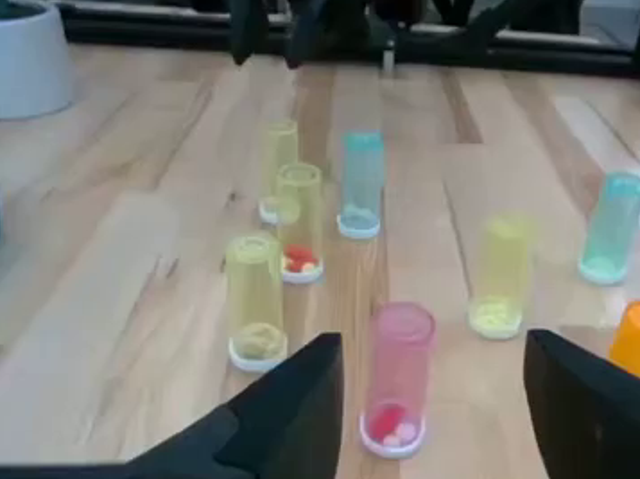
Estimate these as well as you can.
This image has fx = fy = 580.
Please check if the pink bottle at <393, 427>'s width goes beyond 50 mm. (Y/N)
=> N
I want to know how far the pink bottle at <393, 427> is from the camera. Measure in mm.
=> The pink bottle at <393, 427> sits about 229 mm away.
